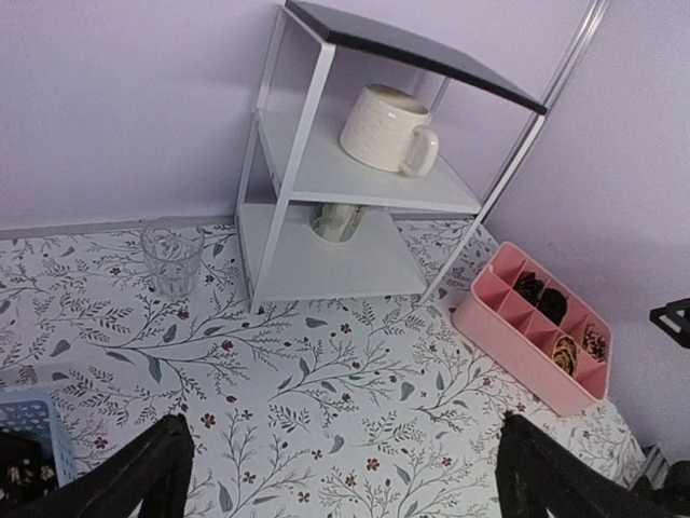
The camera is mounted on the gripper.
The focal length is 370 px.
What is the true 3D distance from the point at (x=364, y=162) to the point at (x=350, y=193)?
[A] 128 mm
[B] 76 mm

B

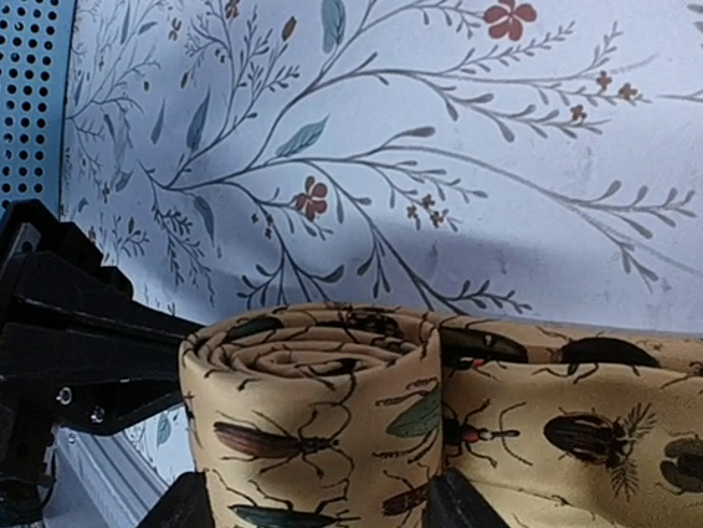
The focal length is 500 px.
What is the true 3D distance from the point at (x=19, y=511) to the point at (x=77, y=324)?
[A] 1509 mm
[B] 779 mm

B

